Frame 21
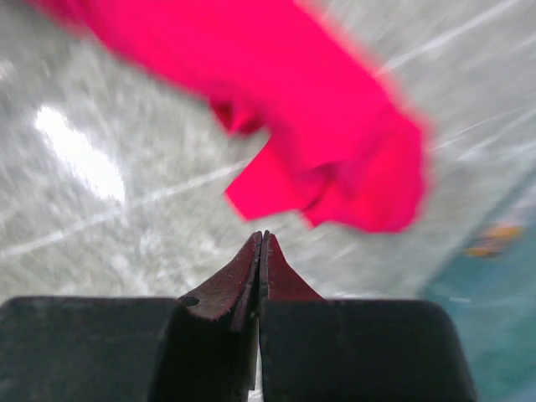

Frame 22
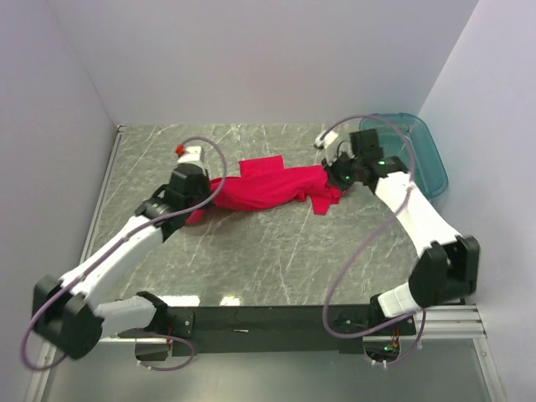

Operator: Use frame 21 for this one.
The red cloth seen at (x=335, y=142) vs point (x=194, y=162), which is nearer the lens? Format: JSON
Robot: {"answer": "red cloth seen at (x=335, y=142)"}
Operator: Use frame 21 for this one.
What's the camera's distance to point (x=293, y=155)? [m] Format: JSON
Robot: {"answer_m": 0.273}
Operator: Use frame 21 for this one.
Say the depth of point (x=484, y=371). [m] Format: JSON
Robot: {"answer_m": 0.373}
